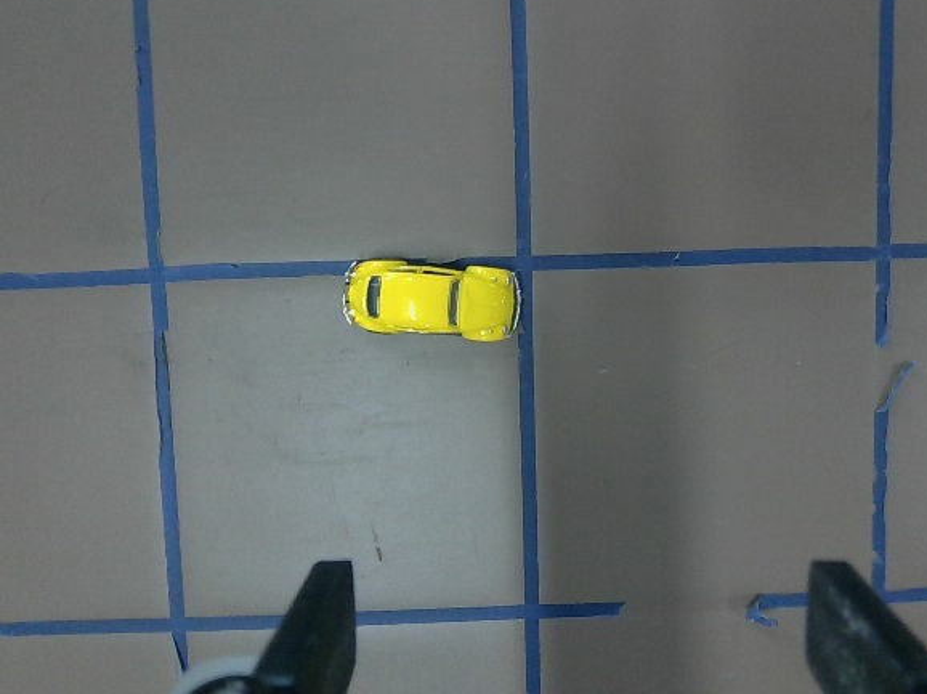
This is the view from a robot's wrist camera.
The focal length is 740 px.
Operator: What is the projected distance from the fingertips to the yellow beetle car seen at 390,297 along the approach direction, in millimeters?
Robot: 303 mm
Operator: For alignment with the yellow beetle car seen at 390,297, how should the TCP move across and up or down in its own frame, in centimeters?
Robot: Left: 9.3 cm, then up: 3.3 cm
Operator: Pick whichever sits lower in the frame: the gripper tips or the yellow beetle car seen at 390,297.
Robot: The gripper tips
